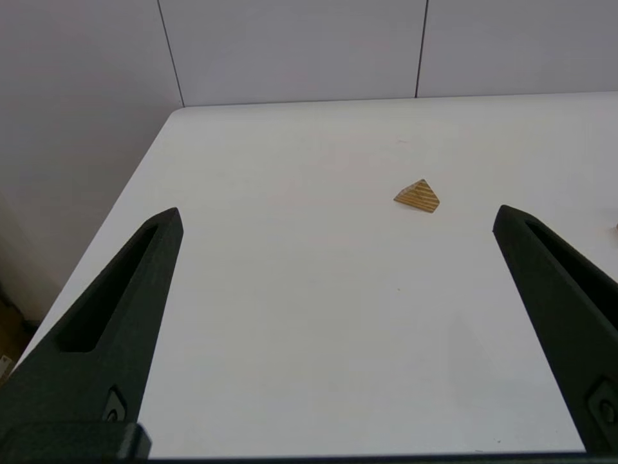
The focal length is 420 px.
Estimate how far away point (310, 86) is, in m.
0.70
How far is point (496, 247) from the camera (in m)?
0.42
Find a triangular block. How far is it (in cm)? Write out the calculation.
Location: (418, 195)
Opposite edges: (404, 188), (438, 199)
Size in the image = √((438 - 404)² + (199 - 188)²) = 36 px
True size ≈ 4.1 cm
Depth = focal length × true size / size in the image = 420 × 4.1 / 36 = 47.8 cm
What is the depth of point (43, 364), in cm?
6.9
